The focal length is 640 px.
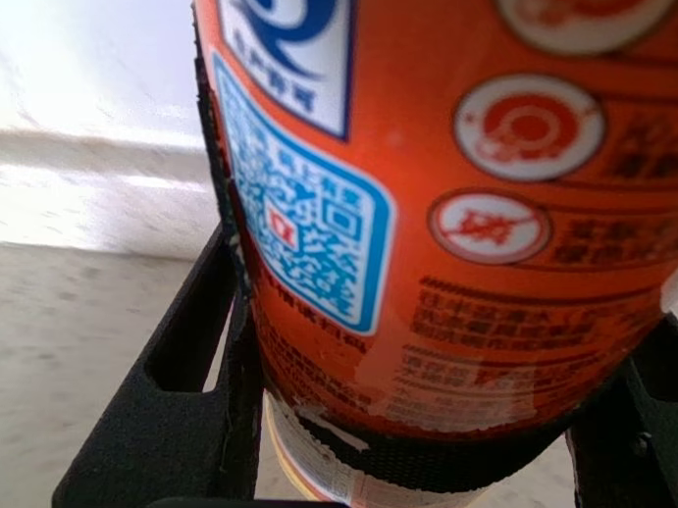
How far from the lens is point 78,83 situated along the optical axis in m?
0.187

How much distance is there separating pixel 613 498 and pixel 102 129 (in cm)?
17.2

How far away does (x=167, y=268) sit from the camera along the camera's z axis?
218 millimetres

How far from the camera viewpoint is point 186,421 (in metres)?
0.084

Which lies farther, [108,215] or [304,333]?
[108,215]

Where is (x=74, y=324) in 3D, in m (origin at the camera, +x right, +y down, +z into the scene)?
(-0.083, 0.022, 0.202)

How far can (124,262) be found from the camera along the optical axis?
0.714ft

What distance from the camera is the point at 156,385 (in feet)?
0.291

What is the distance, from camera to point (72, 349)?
7.78 inches

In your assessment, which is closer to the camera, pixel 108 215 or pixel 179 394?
pixel 179 394

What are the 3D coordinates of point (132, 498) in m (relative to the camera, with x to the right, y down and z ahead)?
(-0.024, 0.028, 0.075)

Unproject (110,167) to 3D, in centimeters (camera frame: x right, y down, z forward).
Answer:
(-7.0, -2.7, 19.6)

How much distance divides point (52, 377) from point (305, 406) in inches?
5.02

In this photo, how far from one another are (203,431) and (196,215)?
0.434 feet

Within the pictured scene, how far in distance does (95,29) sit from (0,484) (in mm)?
128

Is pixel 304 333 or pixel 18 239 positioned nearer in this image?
pixel 304 333

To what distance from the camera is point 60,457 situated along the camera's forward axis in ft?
0.591

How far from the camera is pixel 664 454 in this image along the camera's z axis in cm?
7.9

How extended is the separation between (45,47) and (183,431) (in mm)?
143

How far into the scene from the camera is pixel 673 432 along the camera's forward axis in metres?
0.082

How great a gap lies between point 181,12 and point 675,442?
0.157m
